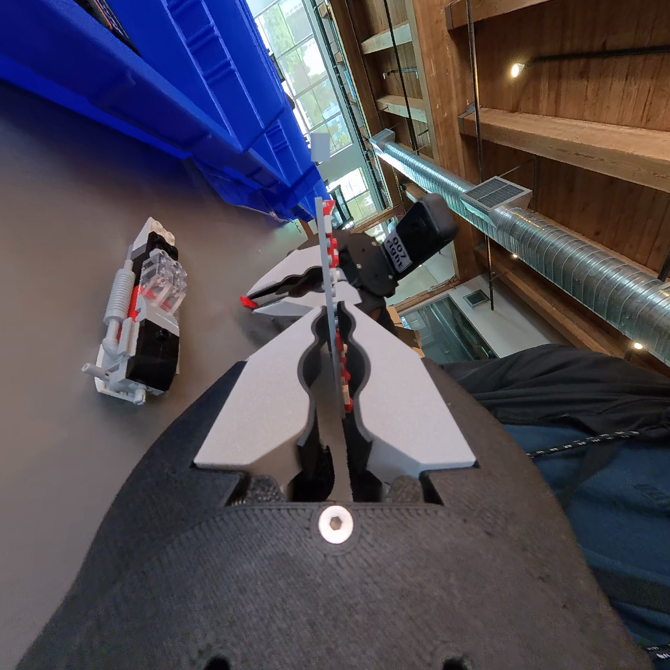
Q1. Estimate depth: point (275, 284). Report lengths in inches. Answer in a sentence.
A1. The camera is separated from point (275, 284) by 8.9 inches.

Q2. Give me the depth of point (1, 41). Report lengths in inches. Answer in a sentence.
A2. The camera depth at point (1, 41) is 3.5 inches.

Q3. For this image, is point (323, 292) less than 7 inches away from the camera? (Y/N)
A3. N

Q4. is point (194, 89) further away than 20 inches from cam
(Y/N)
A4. N

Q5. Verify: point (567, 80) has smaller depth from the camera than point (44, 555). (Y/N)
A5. N

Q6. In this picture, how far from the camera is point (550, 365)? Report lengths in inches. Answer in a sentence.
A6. Point (550, 365) appears at a camera distance of 14.6 inches.

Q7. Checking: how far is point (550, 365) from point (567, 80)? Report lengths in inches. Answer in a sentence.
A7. Measured in 3D, the distance from point (550, 365) to point (567, 80) is 158.5 inches.

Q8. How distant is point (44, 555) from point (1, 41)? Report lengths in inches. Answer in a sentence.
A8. A straight line from point (1, 41) to point (44, 555) would be 6.1 inches long.

